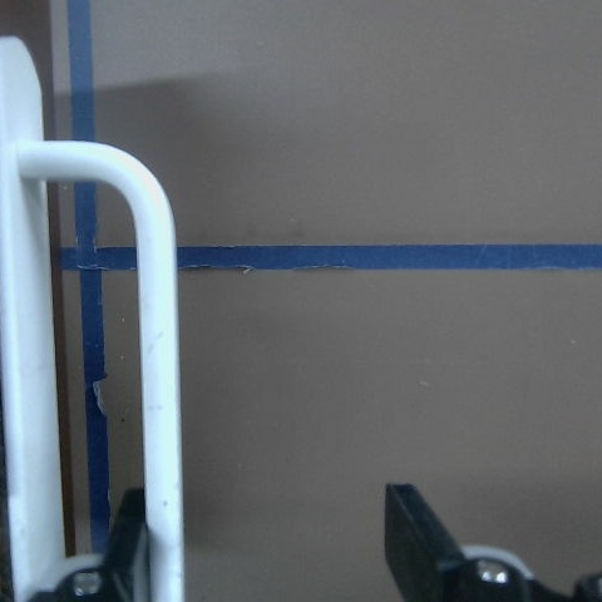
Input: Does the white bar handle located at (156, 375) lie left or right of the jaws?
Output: Left, judging by the image.
